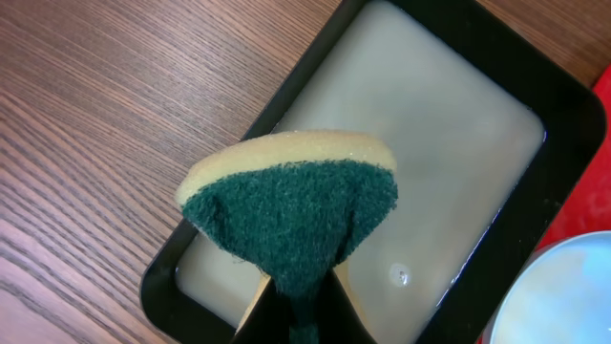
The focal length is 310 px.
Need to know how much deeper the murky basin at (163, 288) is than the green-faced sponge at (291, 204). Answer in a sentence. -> The extra depth of the murky basin at (163, 288) over the green-faced sponge at (291, 204) is 0.118 meters.
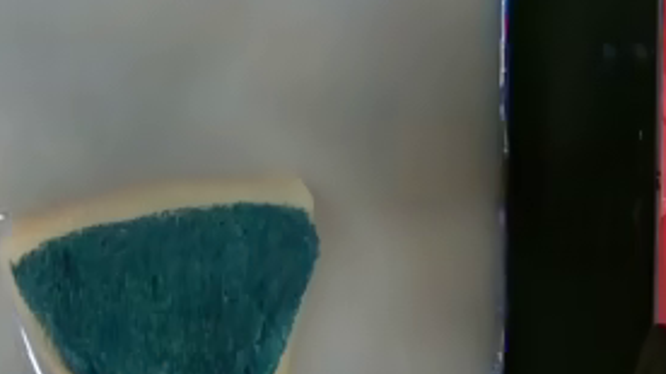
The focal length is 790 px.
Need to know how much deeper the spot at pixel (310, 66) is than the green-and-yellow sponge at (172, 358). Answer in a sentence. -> The extra depth of the spot at pixel (310, 66) over the green-and-yellow sponge at (172, 358) is 0.042 meters.
